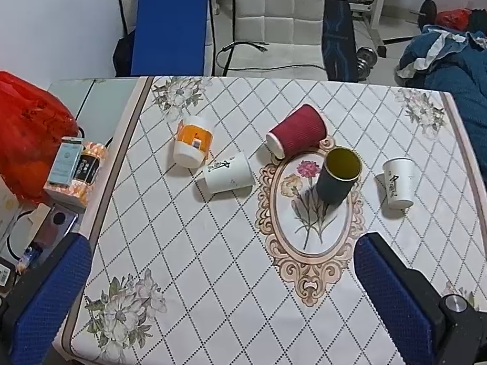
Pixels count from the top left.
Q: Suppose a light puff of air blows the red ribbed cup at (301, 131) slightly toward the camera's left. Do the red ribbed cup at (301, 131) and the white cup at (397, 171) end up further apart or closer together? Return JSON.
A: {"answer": "further apart"}
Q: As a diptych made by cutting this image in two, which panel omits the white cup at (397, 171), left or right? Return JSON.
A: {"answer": "left"}
